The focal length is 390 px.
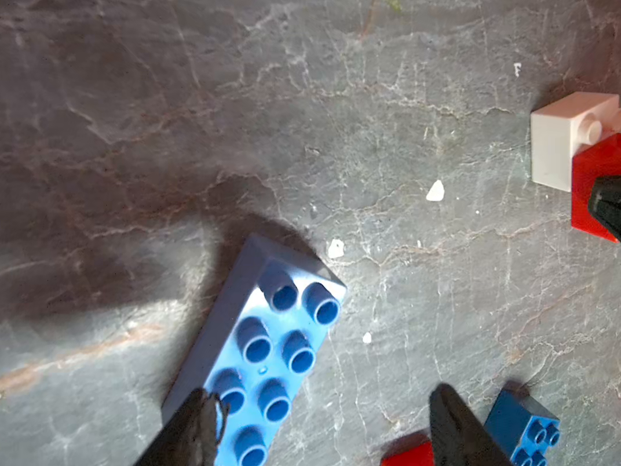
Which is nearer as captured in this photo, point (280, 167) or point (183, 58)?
point (183, 58)

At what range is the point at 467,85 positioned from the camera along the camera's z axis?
14.7 cm

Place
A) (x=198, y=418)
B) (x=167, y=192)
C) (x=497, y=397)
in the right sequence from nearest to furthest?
(x=198, y=418) → (x=167, y=192) → (x=497, y=397)

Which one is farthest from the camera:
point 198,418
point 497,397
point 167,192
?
point 497,397

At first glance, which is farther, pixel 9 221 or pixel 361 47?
pixel 361 47

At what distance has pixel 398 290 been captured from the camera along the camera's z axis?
6.55 inches

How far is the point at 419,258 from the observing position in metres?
0.17

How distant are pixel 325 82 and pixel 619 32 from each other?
160mm

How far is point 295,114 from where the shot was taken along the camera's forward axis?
0.12m

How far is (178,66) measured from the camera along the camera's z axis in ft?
0.34

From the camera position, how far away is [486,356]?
0.21 metres

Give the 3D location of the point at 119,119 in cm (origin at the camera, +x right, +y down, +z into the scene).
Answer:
(-5.0, -2.8, 10.2)

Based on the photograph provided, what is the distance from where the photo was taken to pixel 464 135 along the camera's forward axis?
0.15 meters

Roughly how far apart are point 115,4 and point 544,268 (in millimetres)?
220

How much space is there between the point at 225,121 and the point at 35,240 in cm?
5.7

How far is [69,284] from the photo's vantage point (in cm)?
11.2

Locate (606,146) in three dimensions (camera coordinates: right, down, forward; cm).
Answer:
(12.4, -3.4, 15.6)

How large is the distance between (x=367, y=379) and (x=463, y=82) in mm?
122

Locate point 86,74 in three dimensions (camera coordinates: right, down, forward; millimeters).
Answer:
(-56, -37, 96)

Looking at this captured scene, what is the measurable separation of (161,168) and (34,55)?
0.124 feet

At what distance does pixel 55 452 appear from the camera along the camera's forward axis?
127mm

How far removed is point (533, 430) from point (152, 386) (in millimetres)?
192
